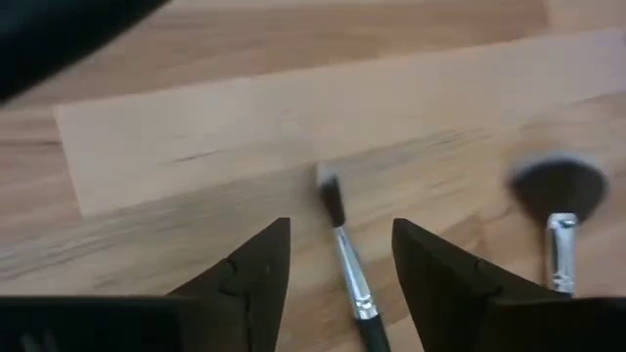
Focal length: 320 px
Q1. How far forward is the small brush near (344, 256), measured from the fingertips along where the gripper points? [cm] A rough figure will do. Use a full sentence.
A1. Moving straight along its axis, the tool tip reaches the level of the small brush near (344, 256) after 3cm.

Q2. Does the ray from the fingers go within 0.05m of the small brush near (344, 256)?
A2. yes

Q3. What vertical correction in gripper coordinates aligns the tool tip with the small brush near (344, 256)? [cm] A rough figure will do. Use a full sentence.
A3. The gripper's vertical error to the small brush near (344, 256), expressed in its own frame, is 3cm down.

